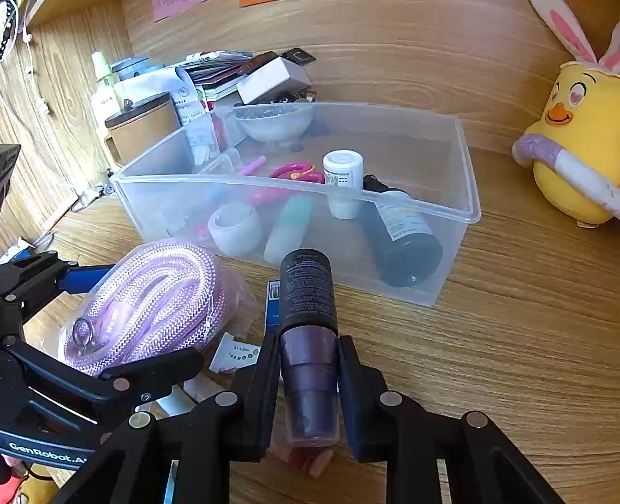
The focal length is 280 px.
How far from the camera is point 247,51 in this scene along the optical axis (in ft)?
1.132

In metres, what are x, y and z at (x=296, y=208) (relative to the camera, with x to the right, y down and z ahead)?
(-0.007, -0.022, 0.147)

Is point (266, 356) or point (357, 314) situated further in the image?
point (357, 314)

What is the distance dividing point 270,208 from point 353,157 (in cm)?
8.3

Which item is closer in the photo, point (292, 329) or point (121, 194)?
point (292, 329)

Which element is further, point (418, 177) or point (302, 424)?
point (418, 177)

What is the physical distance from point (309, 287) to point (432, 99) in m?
0.326

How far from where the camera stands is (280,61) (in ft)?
0.937

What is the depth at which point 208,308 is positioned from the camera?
14.3 cm

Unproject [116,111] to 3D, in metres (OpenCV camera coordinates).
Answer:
(-0.259, -0.199, 0.289)

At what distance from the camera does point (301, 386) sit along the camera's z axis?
9.3cm

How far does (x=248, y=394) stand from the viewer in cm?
7.9

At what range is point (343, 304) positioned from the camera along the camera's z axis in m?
0.172

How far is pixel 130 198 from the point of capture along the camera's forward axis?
20.0cm

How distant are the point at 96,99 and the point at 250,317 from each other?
15.68 inches

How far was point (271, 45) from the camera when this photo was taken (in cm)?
33.0

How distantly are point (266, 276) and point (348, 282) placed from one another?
0.190 feet

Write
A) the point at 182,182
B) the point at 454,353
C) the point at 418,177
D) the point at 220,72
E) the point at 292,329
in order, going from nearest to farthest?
the point at 292,329, the point at 454,353, the point at 182,182, the point at 418,177, the point at 220,72

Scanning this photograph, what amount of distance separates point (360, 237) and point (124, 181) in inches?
7.05

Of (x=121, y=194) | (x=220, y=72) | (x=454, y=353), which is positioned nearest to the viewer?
(x=454, y=353)

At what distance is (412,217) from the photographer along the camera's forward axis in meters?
0.123

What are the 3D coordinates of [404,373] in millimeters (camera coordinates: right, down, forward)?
(50, 63, 135)

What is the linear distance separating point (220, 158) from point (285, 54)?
15.9 cm
